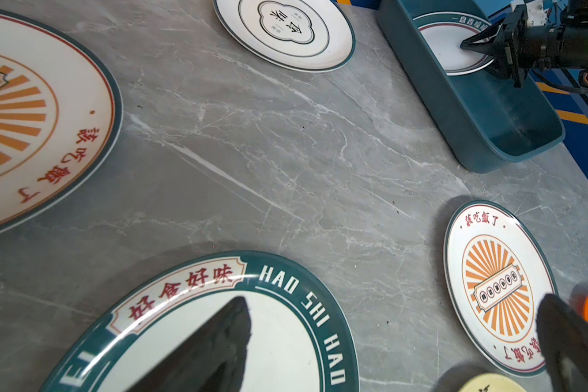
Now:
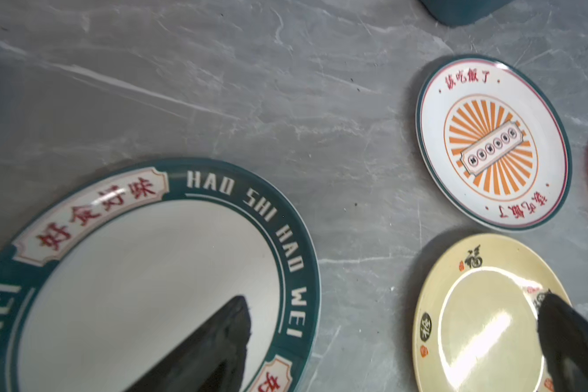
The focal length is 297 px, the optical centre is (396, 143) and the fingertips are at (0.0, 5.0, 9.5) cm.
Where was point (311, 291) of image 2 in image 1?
out of view
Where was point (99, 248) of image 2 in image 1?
[173, 329]
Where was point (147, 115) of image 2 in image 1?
[232, 203]
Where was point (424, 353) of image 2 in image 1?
out of view
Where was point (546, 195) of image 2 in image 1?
[541, 343]
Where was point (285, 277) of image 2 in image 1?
[326, 389]
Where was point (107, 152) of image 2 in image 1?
[194, 232]
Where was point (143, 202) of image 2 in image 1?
[219, 288]
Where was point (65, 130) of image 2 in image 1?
[165, 204]
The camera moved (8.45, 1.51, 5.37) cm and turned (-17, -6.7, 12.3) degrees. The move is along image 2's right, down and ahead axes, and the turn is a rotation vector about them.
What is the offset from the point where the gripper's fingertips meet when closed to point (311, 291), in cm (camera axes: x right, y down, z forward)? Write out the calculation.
In image 1: out of view, so can't triangulate
Depth ≈ 20.4 cm
Right of the camera ≈ -5.9 cm
Down from the camera ≈ 9.5 cm
Offset = (right, down, depth) - fingertips = (-5.9, 9.5, 20.4) - (0.0, 5.0, 9.5) = (-5.9, 4.5, 10.9) cm
Between the fingers? no
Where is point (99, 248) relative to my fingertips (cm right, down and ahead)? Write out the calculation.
In image 1: (173, 329)
Lens distortion: small
With the camera's turn undone = (173, 329) rotated by (17, 6.7, -12.3) degrees = (275, 246)
Disparity in x = 275 - 99 = 176 px
Pixels from centre = 275 - 396 = -121 px
Depth = (focal length × move right - pixels from centre × move ahead) / disparity = (297 × 8.45 - (-121) × 5.37) / 176 = (2509.65 - (-649.77)) / 176 = 3159.42 / 176 = 18.0 cm
Right of the camera ≈ -18.0 cm
Down from the camera ≈ 6.0 cm
Offset = (right, down, depth) - fingertips = (-18.0, 6.0, 18.0) - (0.0, 5.0, 9.5) = (-18.0, 1.0, 8.5) cm
Between the fingers? no
